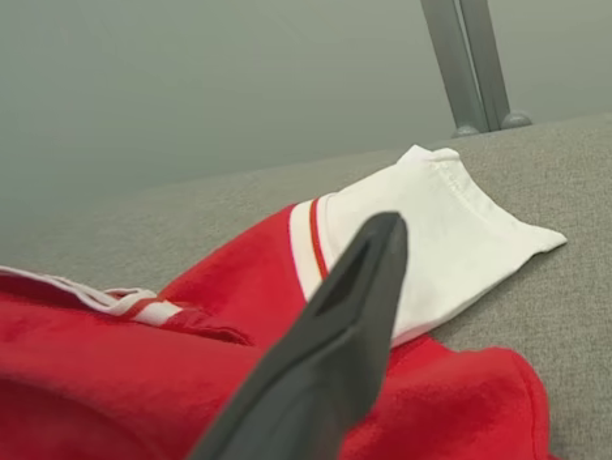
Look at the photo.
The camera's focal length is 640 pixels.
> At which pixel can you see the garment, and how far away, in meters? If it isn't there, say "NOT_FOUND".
column 68, row 416, 0.251 metres
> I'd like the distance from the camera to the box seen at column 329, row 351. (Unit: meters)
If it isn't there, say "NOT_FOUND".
NOT_FOUND
